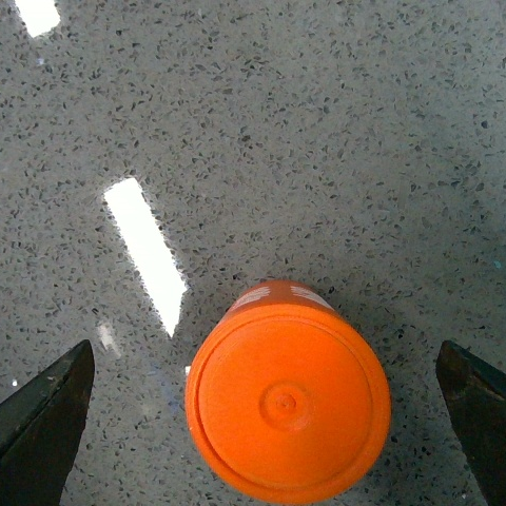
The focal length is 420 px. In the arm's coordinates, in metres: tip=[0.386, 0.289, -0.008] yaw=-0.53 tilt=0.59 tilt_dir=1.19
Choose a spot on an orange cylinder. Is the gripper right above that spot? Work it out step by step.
Orange cylinder: at (288, 392)
Going straight down, the gripper lands at: (255, 352)
Offset right in the picture: about 0.008 m
Offset up in the picture: about -0.007 m
Picture right, in the arm's axes = (cos(yaw), sin(yaw)) = (cos(-0.53), sin(-0.53)) = (0.863, -0.506)
Picture up, in the arm's axes = (-sin(yaw), cos(yaw)) = (0.506, 0.863)
Move = offset right * picture right + offset up * picture up = 0.008 * (0.863, -0.506) + (-0.007) * (0.506, 0.863) = (0.003, -0.010) m
Goal = tip + move = (0.386, 0.289) + (0.003, -0.010) = (0.389, 0.279) m
Distance to move = sqrt(0.003^2 + (-0.010)^2) = 0.010 m
Lined up (within 0.02 m)? 0.010 < 0.02, so yes
